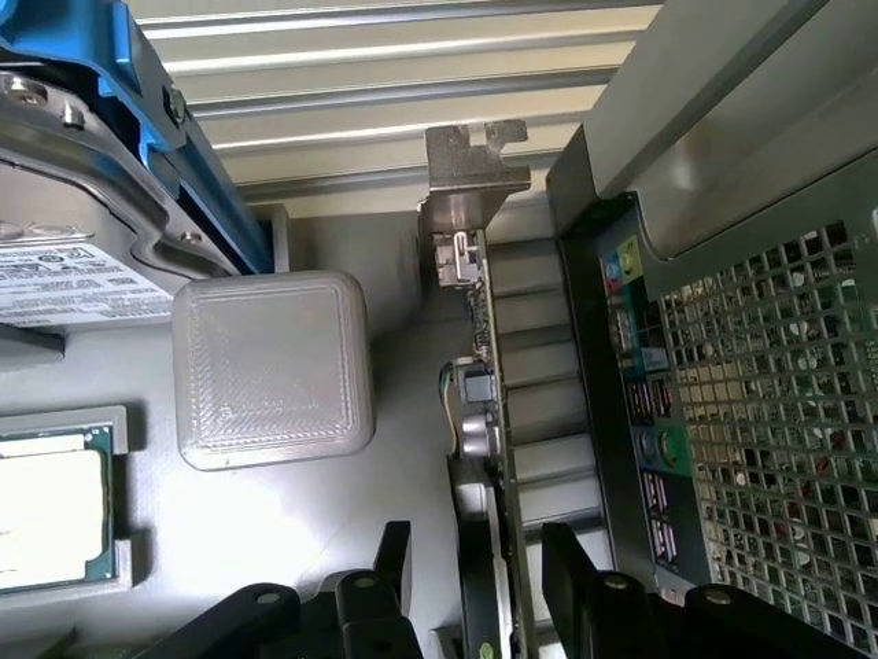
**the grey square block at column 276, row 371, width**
About 3 cm across.

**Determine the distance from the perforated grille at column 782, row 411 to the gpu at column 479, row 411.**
Just about 7 cm.

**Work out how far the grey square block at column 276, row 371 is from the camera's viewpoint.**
I'd say 8 cm.

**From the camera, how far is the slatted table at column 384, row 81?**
The camera is 24 cm from the slatted table at column 384, row 81.

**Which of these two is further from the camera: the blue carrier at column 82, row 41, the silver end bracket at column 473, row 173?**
The silver end bracket, I'd say.

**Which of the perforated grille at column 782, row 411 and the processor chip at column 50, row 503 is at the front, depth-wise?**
The perforated grille, I think.

